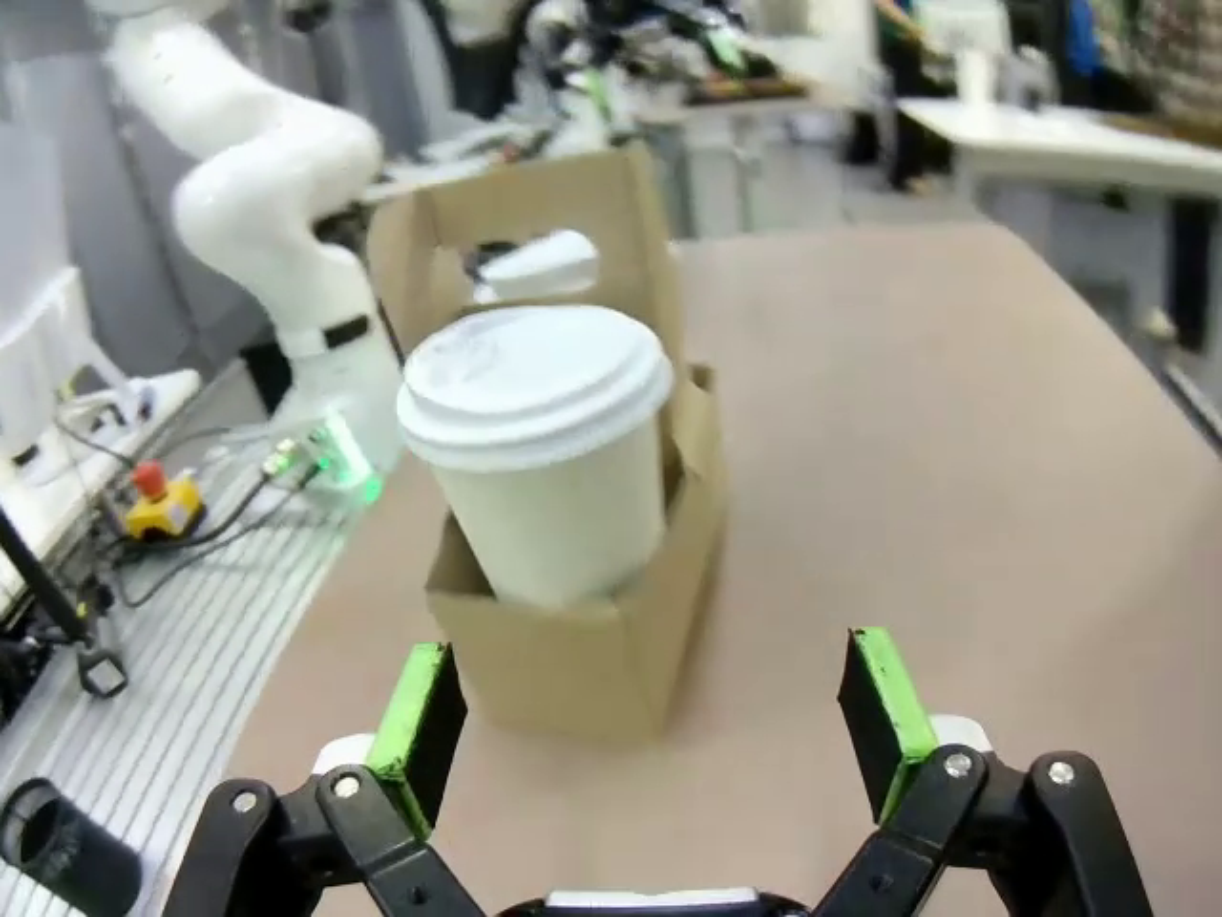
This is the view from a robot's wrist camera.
Width-wise, the white lid located at <527, 386> comes in at 90 millimetres.
The white lid located at <527, 386> sits 208 millimetres from the camera.
